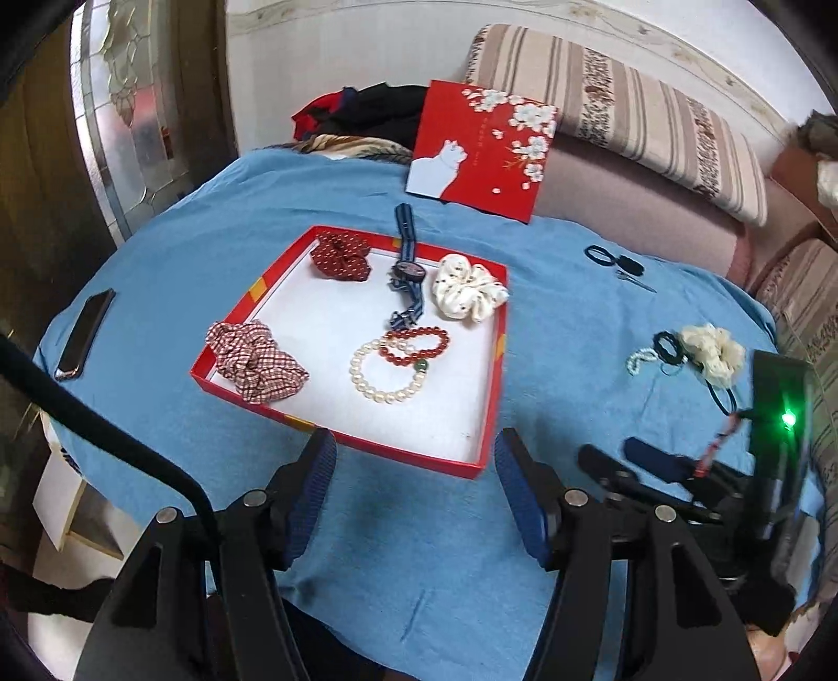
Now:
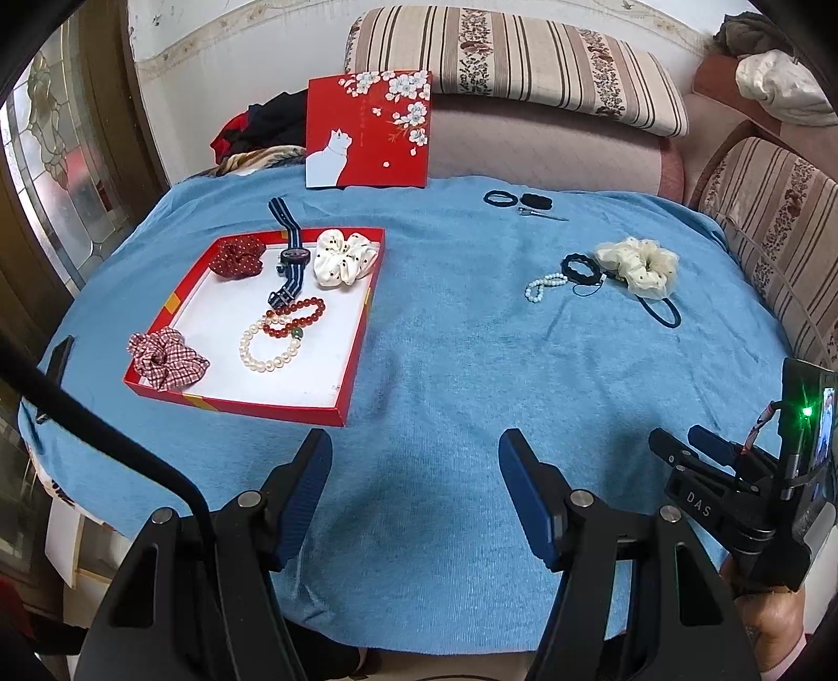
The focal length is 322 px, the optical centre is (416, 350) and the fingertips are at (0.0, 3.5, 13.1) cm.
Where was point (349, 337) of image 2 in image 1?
[479, 381]
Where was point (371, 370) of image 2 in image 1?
[498, 422]
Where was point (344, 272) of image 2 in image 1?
[478, 309]
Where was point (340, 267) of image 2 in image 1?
[474, 303]
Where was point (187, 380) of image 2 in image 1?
[283, 393]
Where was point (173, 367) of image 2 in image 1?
[268, 375]
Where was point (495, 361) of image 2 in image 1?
[604, 431]
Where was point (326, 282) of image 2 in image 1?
[452, 313]
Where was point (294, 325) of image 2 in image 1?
[420, 356]
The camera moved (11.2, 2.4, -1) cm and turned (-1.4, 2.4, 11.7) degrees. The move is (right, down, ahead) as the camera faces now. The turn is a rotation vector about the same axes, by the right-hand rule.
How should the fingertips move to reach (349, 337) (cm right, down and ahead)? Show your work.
Same point in image 1: (479, 381)
Lens distortion: small
Corrected for the turn = (479, 381) rotated by (1.4, -2.4, -11.7) degrees = (469, 361)
Shift in x = 469 - 349 = 120 px
Pixels from centre = 469 - 416 = 53 px
Depth = (focal length × move right - pixels from centre × move ahead) / shift = (322 × 11.2 - 53 × (-1)) / 120 = (3606.4 - (-53)) / 120 = 3659.4 / 120 = 30.5 cm
Right of the camera ≈ -6.5 cm
Down from the camera ≈ -1.3 cm
From the fingertips = (right, down, depth) - fingertips = (-6.5, -1.3, 30.5) - (0.0, 3.5, 13.1) = (-6.5, -4.8, 17.4) cm
Would the fingertips close on that exact spot? no
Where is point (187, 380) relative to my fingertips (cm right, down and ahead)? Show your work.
Same point in image 1: (283, 393)
Lens distortion: too large to triangulate
Depth by eye ≈ 25.4 cm
Right of the camera ≈ -22.3 cm
Down from the camera ≈ 2.8 cm
From the fingertips = (right, down, depth) - fingertips = (-22.3, 2.8, 25.4) - (0.0, 3.5, 13.1) = (-22.3, -0.7, 12.3) cm
Would the fingertips close on that exact spot? no
